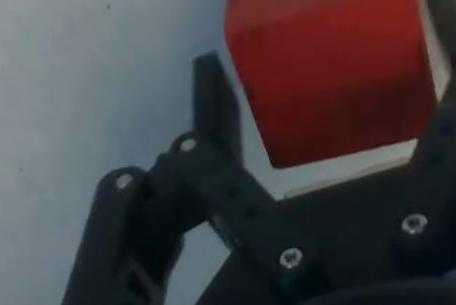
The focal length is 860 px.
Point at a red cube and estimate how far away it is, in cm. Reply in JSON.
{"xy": [326, 39], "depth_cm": 21.6}
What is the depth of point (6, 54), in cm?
28.7
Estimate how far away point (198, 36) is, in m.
0.28
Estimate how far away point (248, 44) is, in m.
0.22
